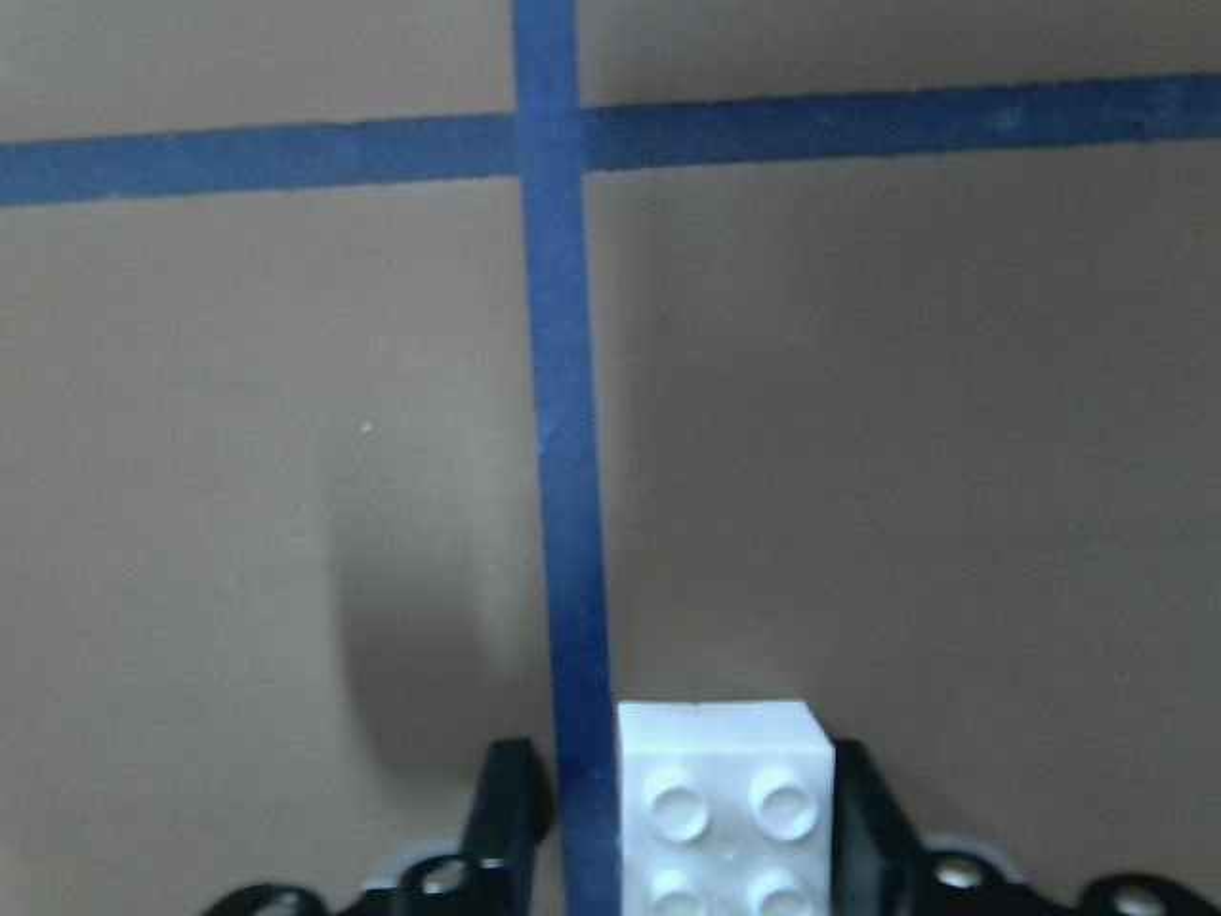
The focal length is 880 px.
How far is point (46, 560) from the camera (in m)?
0.15
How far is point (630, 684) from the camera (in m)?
0.15
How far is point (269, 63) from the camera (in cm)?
14.4
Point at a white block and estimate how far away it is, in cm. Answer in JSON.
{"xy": [727, 783], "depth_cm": 13.4}
